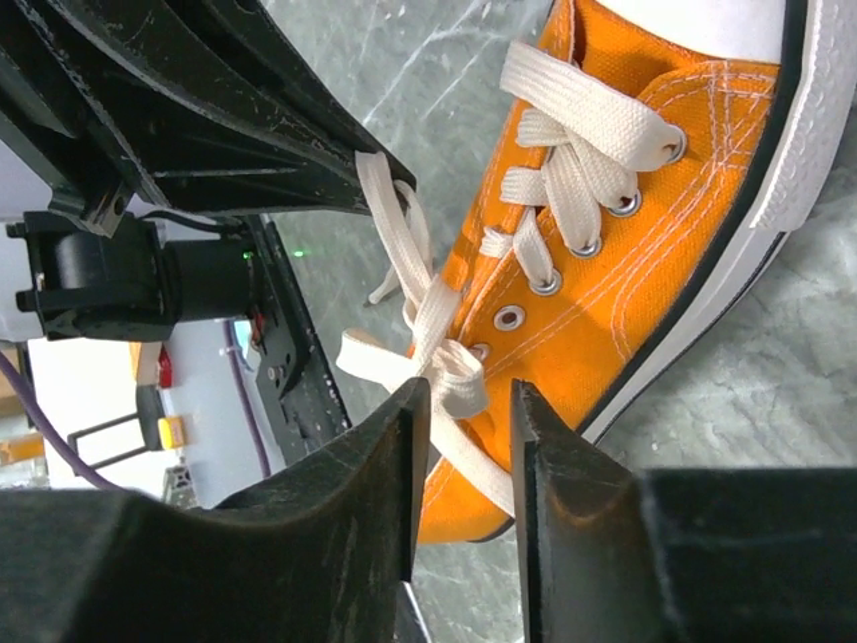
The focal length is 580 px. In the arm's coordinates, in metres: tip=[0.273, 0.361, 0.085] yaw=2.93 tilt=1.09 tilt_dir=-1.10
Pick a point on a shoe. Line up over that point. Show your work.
Shoe: at (717, 59)
Spot straight below the gripper: (571, 372)
Offset right in the picture ≈ 0.048 m
Offset up in the picture ≈ 0.077 m
Picture right, in the arm's axes = (cos(yaw), sin(yaw)) = (cos(2.93), sin(2.93)) = (-0.978, 0.210)
Picture up, in the arm's axes = (-sin(yaw), cos(yaw)) = (-0.210, -0.978)
Move = offset right × picture right + offset up × picture up = 0.048 × (-0.978, 0.210) + 0.077 × (-0.210, -0.978) = (-0.063, -0.065) m
New position = tip + move = (0.273, 0.361) + (-0.063, -0.065) = (0.210, 0.296) m
Length of the move = √((-0.063)² + (-0.065)²) = 0.091 m
Lined up already (within 0.02 m)? 0.091 ≥ 0.02, so no
